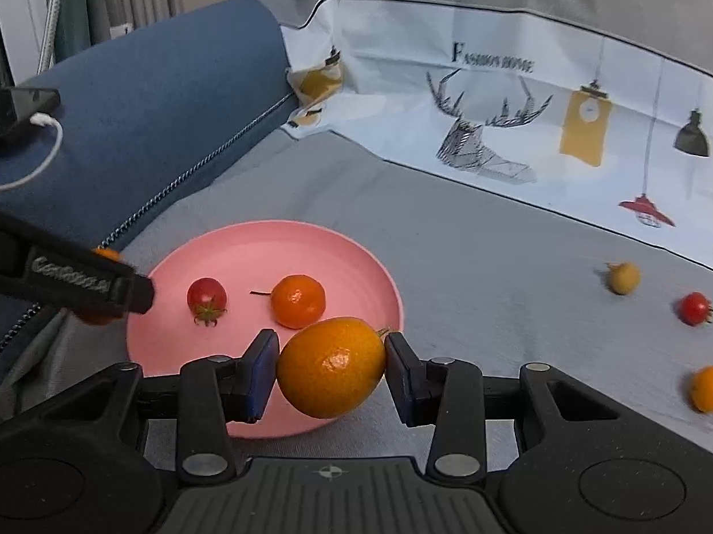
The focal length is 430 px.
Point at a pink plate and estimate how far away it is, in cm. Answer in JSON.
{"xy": [251, 256], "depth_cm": 36.2}
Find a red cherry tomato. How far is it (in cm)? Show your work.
Pixel: (207, 300)
Opposite edges: (207, 277), (207, 325)
Span in the image = 325 - 277 = 48 px
Physical span ≈ 3.7 cm
Depth = focal length × physical span / span in the image = 430 × 3.7 / 48 = 33.1 cm
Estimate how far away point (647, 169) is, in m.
0.458
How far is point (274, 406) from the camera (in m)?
0.259
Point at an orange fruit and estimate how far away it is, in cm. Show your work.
Pixel: (299, 300)
Opposite edges: (271, 302), (325, 302)
Span in the image = 325 - 271 = 54 px
Physical span ≈ 3.9 cm
Depth = focal length × physical span / span in the image = 430 × 3.9 / 54 = 31.1 cm
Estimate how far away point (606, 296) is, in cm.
33.3
